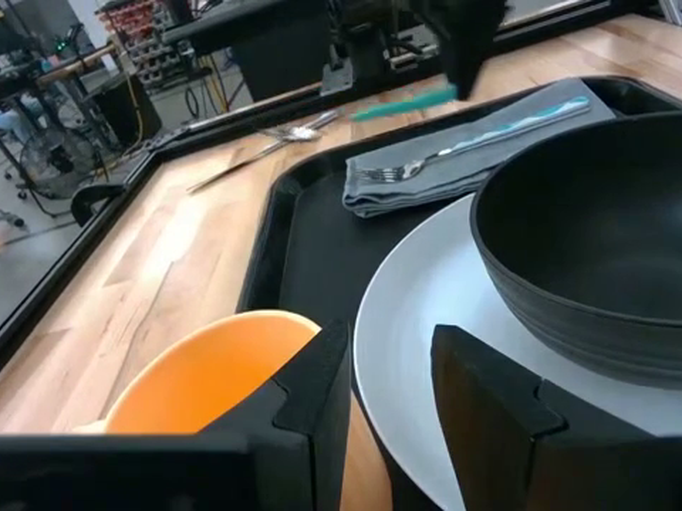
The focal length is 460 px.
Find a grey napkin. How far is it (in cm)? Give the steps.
Position in the image: (451, 176)
Endpoints: (343, 199), (603, 103)
Size in pixels = √((603 − 343)² + (199 − 103)²) = 277 px
True size ≈ 24.6 cm
Distance from the camera = focal length × true size / size in pixels = 460 × 24.6 / 277 = 40.9 cm
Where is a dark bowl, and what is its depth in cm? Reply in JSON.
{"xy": [637, 215], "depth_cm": 25.5}
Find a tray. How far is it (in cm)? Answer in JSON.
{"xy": [321, 247], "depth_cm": 38.0}
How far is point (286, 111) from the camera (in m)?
0.71
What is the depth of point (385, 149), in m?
0.47
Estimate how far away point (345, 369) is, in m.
0.09
